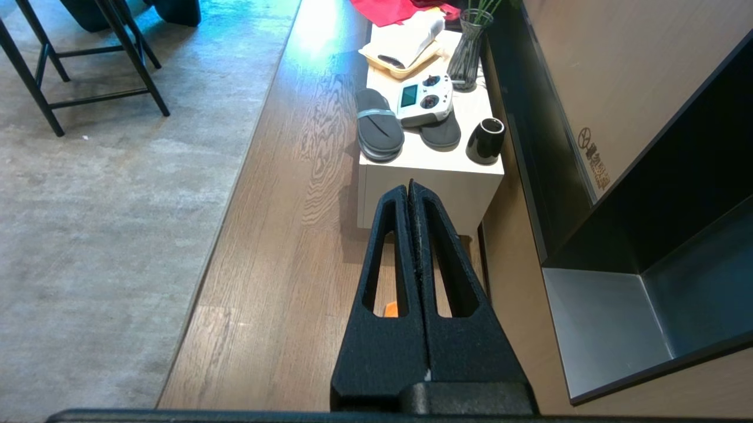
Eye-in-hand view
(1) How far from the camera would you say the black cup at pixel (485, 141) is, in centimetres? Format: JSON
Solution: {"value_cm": 97.0}
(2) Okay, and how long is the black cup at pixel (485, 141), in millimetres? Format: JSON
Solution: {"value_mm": 119}
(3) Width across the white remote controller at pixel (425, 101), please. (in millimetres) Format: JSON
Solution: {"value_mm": 152}
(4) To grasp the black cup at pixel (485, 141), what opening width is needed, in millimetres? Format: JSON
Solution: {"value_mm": 81}
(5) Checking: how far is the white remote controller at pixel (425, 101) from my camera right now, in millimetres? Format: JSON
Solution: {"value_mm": 1043}
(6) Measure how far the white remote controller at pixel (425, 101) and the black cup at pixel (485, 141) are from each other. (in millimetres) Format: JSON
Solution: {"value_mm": 203}
